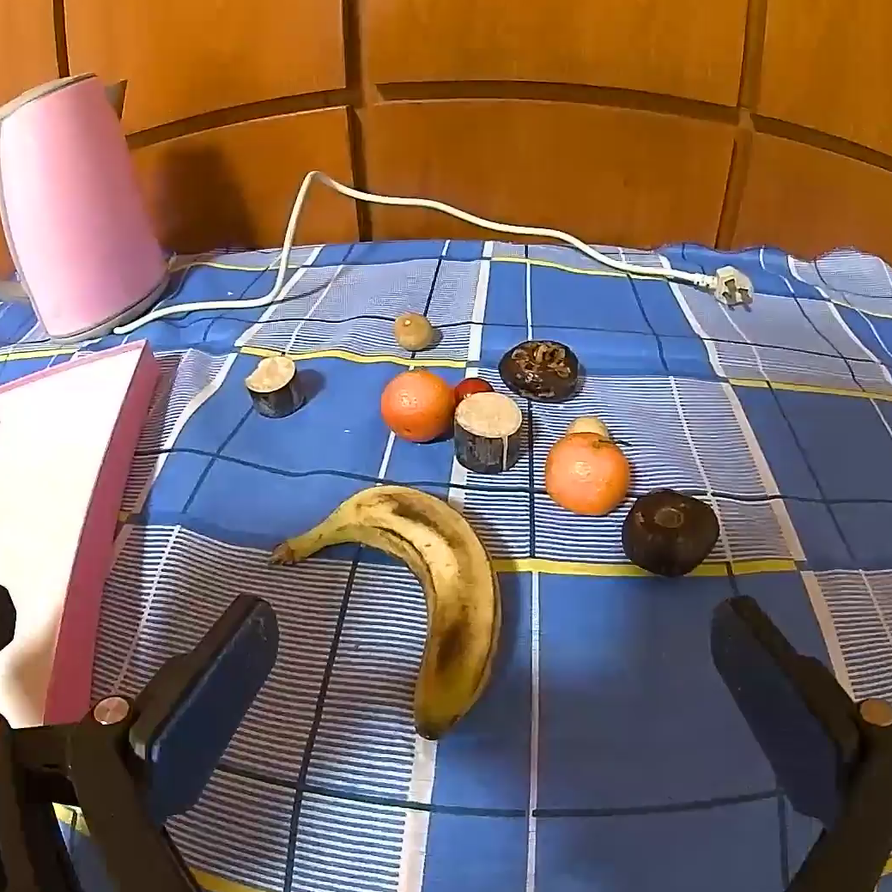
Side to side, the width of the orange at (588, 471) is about 4.0 cm.
